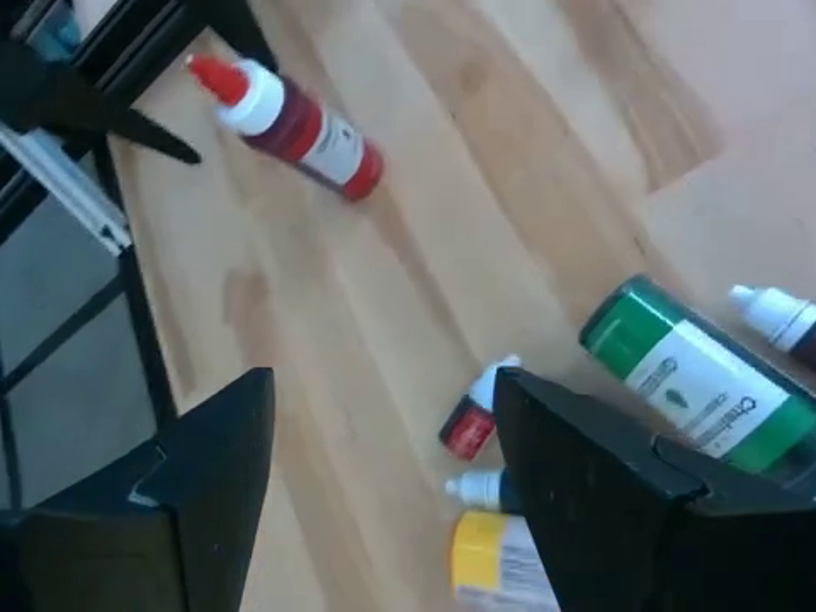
Test: the white cap at (779, 315) width greater than 0.037 m? (Y/N) Answer: N
